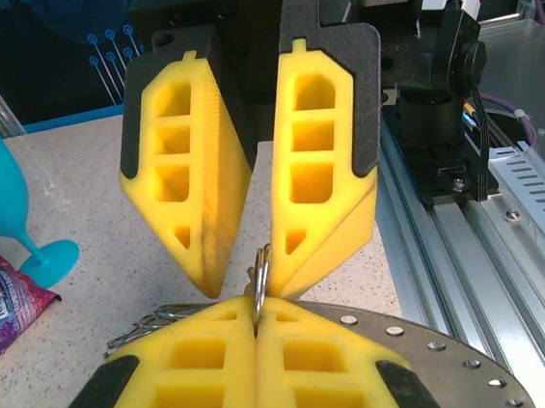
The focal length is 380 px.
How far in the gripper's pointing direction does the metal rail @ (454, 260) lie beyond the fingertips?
18 centimeters forward.
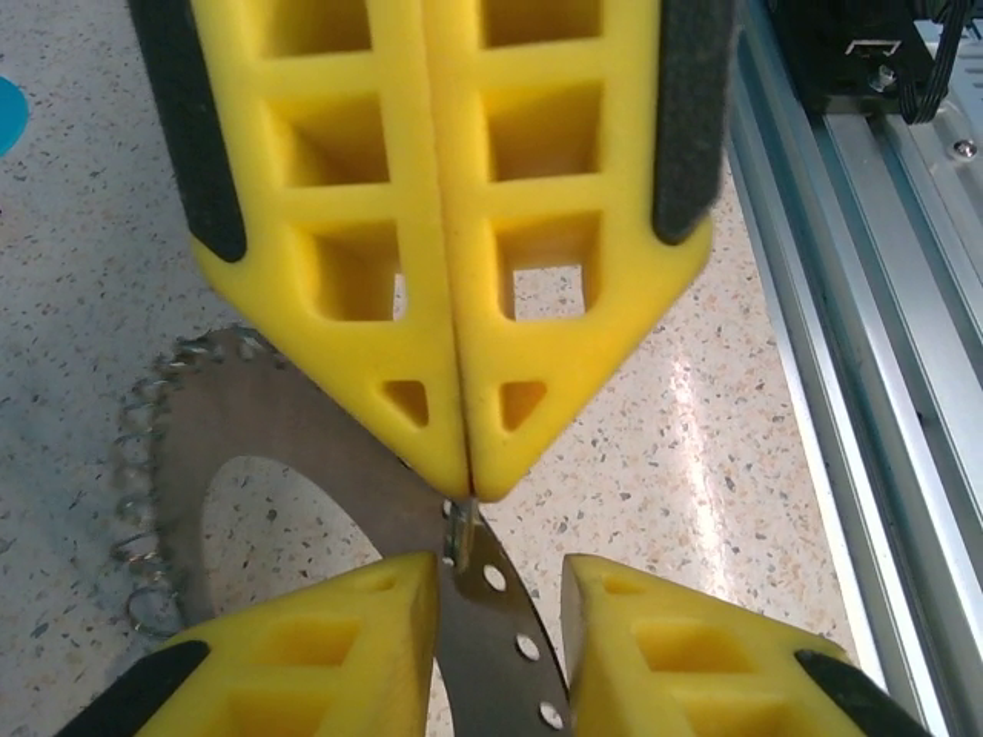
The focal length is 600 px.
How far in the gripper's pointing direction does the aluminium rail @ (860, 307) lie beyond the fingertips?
16 centimeters forward.
